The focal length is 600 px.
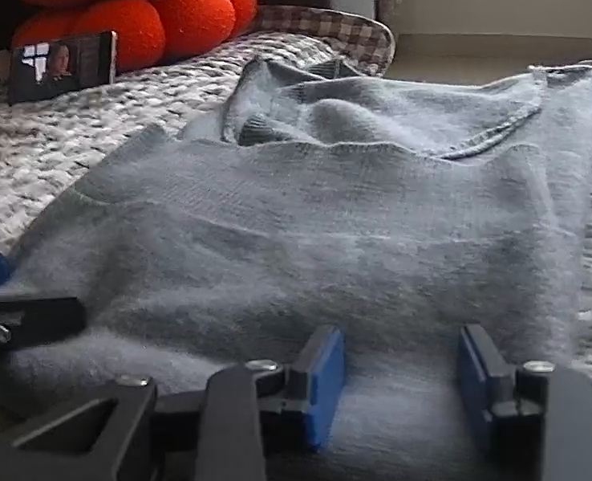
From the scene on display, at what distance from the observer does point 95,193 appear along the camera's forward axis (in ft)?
0.86

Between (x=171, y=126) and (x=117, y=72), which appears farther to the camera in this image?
(x=117, y=72)

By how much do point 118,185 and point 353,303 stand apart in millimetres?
141

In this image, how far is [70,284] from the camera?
0.710 feet

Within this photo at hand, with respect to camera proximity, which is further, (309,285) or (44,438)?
(309,285)

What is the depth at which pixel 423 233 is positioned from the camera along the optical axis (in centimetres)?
20.0

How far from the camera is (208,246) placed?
217 mm

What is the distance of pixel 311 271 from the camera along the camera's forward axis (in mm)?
192

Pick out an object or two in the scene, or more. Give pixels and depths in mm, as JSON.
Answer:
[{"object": "grey knitted sweater", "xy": [334, 228], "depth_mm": 216}]

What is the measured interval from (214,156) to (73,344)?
0.13 meters

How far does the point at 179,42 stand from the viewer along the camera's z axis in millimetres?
723

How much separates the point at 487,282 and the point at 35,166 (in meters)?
0.33

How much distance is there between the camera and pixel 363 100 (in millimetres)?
364

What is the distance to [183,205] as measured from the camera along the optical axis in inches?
9.59

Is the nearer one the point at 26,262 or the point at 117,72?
the point at 26,262

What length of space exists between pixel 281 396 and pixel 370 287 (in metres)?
0.08

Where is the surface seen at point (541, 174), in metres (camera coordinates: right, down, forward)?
(0.094, -0.025, 0.216)

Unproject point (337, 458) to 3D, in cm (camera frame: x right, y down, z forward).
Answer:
(0.8, 4.6, 12.1)
